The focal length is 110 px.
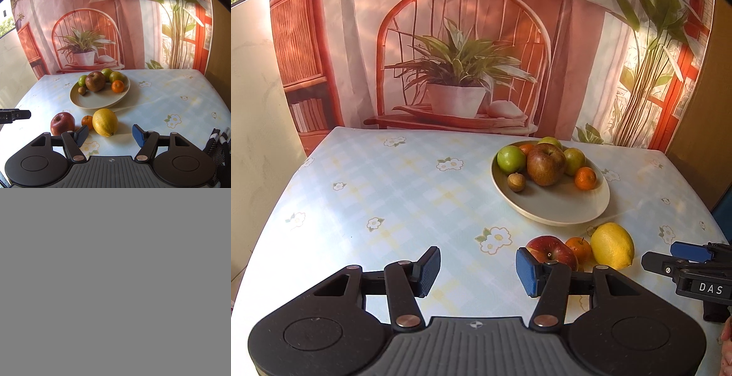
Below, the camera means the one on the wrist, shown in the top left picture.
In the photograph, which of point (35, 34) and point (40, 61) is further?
point (40, 61)

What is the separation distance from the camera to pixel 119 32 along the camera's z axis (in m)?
0.43

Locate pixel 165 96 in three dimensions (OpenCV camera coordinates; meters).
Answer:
(0.164, -0.014, 0.290)

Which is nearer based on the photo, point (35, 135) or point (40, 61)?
point (35, 135)

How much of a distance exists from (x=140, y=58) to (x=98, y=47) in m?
0.22

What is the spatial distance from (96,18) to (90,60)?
9.41 inches

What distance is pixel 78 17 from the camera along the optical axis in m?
0.39

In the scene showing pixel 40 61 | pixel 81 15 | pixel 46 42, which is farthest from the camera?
pixel 40 61

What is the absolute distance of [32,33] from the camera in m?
0.46

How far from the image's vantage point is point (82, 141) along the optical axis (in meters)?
0.10

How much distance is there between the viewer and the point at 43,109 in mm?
344

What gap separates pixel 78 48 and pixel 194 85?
0.57m

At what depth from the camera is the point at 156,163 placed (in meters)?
0.05

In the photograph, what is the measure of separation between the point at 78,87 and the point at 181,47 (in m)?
0.52

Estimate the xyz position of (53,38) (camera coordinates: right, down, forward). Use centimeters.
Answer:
(-33.5, -37.1, 49.3)

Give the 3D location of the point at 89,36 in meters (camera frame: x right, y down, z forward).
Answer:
(-0.105, -0.324, 0.460)

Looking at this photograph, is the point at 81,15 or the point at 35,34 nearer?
the point at 81,15

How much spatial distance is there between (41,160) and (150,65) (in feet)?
1.94

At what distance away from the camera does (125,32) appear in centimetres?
42.8

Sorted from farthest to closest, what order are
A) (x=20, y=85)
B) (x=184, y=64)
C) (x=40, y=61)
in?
1. (x=20, y=85)
2. (x=40, y=61)
3. (x=184, y=64)

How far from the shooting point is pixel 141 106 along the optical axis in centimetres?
28.1

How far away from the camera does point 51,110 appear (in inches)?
13.04

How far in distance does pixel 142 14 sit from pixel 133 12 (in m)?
0.04
